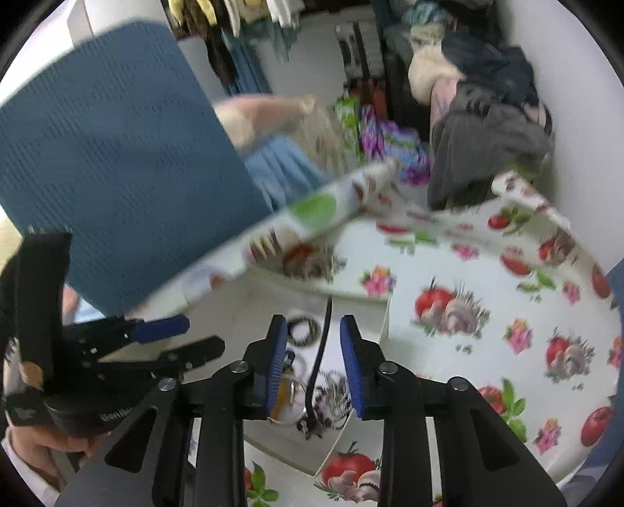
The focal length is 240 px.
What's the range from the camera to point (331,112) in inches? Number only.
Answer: 28.5
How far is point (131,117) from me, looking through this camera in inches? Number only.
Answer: 8.3
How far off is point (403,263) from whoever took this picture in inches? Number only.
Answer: 14.0
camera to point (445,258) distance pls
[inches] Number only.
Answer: 13.4
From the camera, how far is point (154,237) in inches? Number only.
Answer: 11.3
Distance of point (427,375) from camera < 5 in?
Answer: no
